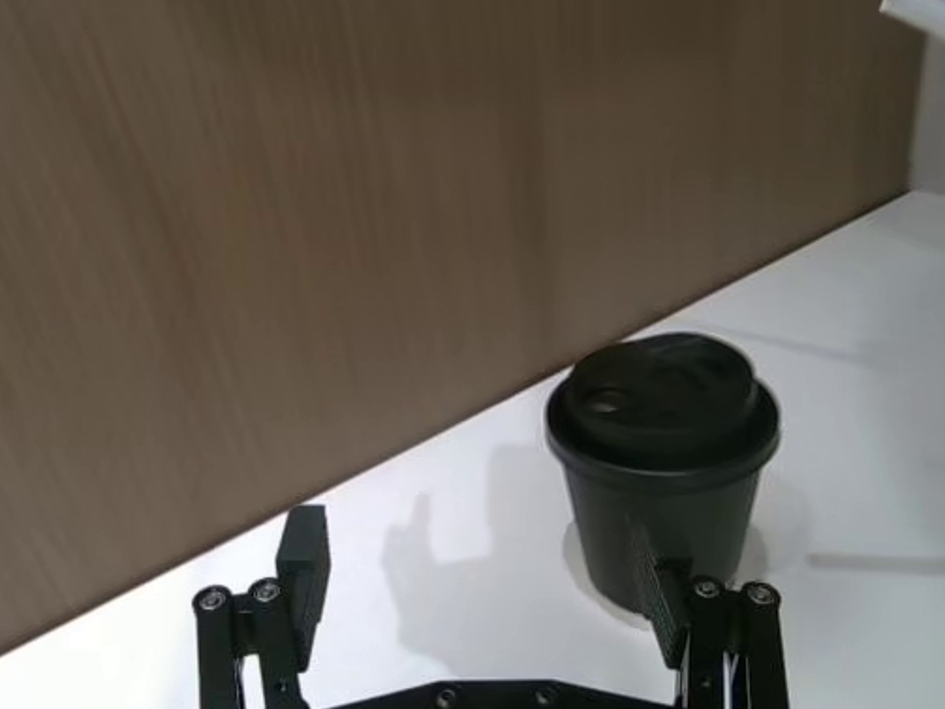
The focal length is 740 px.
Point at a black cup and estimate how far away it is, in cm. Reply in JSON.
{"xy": [662, 424], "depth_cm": 25.4}
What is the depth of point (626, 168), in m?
0.465
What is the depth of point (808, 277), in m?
0.548
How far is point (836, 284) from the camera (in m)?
0.531
